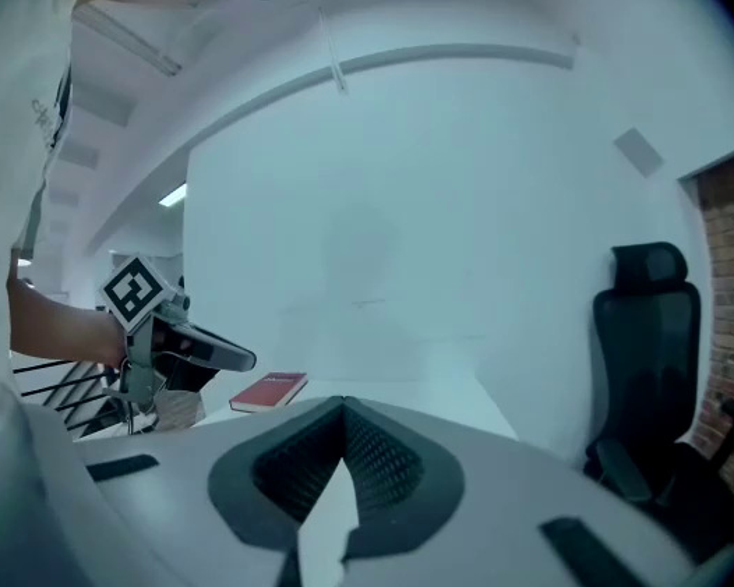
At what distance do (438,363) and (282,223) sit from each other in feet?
2.570

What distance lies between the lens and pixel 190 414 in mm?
1629

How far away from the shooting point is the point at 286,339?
2.583 feet

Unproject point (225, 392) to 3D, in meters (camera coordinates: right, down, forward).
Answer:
(-0.706, 0.505, 0.863)

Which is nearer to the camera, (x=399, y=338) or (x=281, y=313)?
(x=399, y=338)

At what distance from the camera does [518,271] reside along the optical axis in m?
0.626

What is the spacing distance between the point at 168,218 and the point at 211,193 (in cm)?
415.2

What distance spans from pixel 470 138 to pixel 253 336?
1168 millimetres

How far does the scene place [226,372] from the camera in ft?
2.811

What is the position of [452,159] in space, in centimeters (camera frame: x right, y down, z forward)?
(31.1, -46.9, 66.0)

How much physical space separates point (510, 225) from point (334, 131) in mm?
751

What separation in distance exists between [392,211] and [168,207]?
15.708 feet

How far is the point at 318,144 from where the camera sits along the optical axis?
0.754 m

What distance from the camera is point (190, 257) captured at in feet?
2.971

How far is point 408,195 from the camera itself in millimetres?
693

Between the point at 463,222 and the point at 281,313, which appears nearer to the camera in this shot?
the point at 463,222

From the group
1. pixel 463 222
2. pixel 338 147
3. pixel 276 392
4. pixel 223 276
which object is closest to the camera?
pixel 276 392

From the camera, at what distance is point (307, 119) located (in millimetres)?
763

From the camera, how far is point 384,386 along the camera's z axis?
673mm

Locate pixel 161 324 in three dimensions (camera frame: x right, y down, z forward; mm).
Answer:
(-219, 32, 163)

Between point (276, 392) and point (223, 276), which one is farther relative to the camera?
point (223, 276)

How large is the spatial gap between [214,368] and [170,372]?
0.061 m

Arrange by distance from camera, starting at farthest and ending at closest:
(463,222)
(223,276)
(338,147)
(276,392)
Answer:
(223,276), (338,147), (463,222), (276,392)
